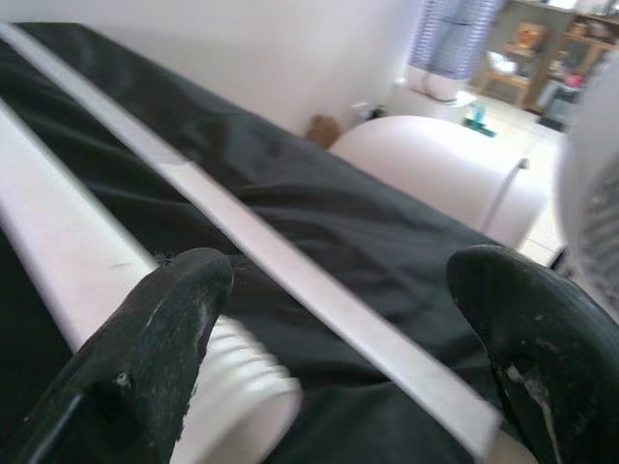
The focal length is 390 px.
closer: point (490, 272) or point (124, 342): Point (124, 342).
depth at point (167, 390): 66 millimeters.
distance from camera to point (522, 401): 71 millimeters.
